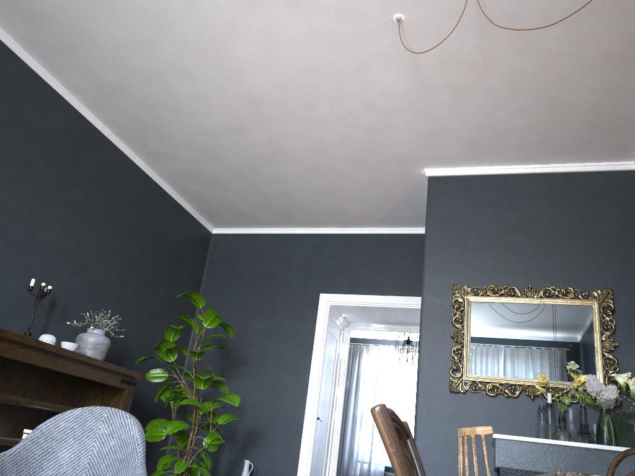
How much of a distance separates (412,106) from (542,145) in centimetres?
102

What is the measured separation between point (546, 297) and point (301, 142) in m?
2.12

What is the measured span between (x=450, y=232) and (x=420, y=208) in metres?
0.93

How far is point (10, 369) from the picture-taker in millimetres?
3535

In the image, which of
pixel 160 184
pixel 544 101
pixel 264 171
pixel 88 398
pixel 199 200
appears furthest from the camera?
pixel 199 200

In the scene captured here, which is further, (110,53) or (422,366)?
(422,366)

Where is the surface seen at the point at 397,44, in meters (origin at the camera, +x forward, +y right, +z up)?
(3.19, 0.47, 1.17)

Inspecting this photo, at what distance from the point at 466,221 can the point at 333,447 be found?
9.78 feet

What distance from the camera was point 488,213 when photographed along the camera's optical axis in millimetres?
4171

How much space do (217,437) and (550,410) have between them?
229 cm

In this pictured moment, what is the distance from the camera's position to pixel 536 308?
3.79 metres

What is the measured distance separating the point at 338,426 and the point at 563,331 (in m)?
2.96

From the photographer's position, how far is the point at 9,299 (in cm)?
358

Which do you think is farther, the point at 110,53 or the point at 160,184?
the point at 160,184

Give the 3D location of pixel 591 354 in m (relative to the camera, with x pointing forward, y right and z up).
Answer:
(3.58, 1.78, -0.70)

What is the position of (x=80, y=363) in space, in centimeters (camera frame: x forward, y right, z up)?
(360, -156, -77)

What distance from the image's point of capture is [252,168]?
4.78 meters

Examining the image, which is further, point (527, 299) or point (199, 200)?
point (199, 200)

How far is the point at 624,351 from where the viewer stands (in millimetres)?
3552

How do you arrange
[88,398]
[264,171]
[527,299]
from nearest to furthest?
[527,299]
[88,398]
[264,171]

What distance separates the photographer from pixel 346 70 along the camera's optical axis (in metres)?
3.45

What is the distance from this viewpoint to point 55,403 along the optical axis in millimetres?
3908

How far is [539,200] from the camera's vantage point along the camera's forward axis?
13.5 ft
